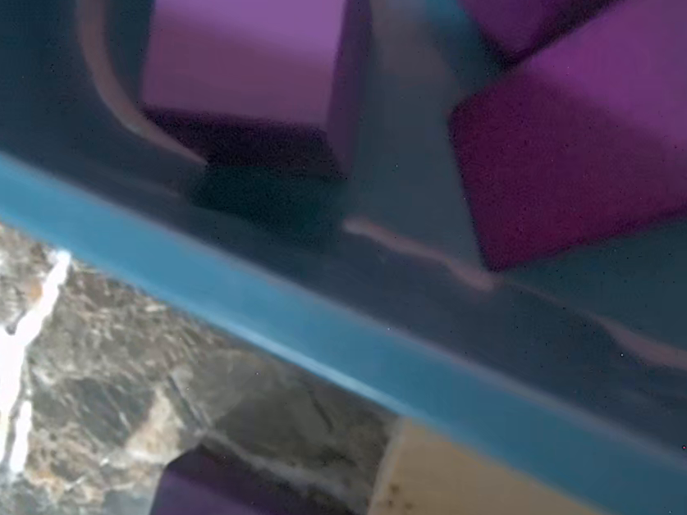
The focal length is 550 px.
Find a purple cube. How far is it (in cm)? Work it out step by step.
Location: (663, 116)
Opposite edges: (607, 9), (665, 217)
Apparent size = √((665 − 607)² + (217 − 9)²) = 216 px
Physical size ≈ 2.8 cm
Distance = focal length × physical size / apparent size = 550 × 2.8 / 216 = 7.1 cm
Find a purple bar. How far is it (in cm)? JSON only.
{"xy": [253, 81], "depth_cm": 8.3}
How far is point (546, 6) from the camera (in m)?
0.078
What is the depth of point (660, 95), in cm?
7.4
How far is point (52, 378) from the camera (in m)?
0.125
